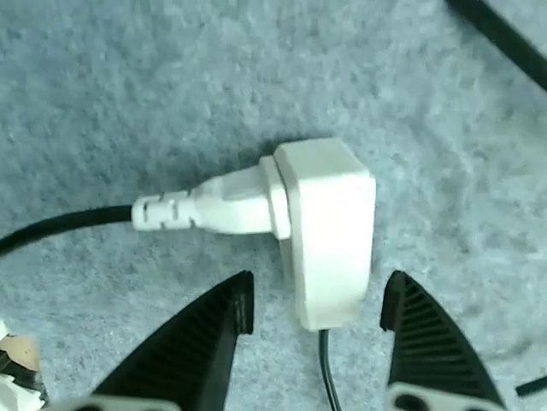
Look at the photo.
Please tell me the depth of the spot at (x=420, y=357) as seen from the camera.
About 8.6 centimeters

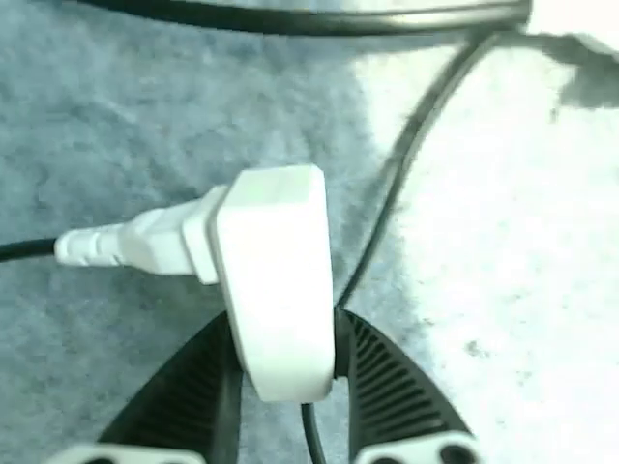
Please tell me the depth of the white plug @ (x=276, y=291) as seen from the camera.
About 9.2 centimeters

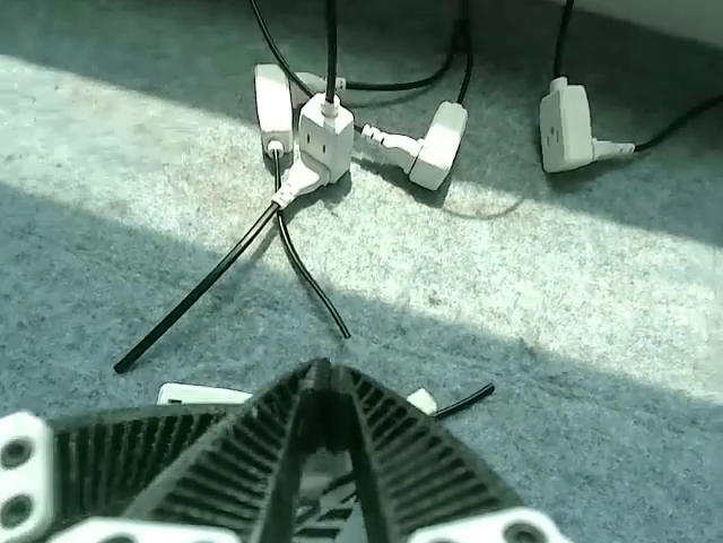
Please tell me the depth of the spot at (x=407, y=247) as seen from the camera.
About 25.3 centimeters

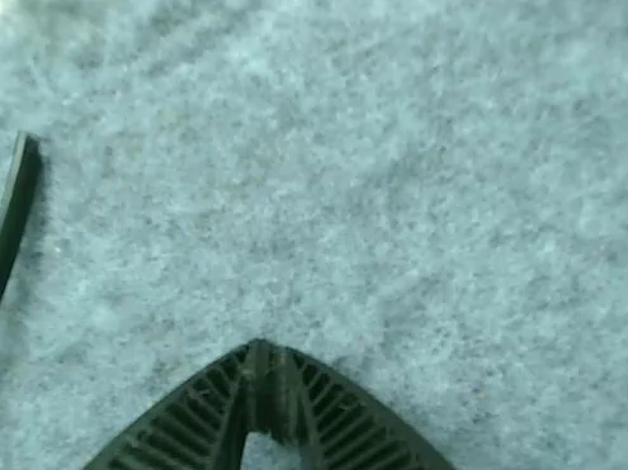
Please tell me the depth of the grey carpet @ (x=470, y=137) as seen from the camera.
About 10.9 centimeters

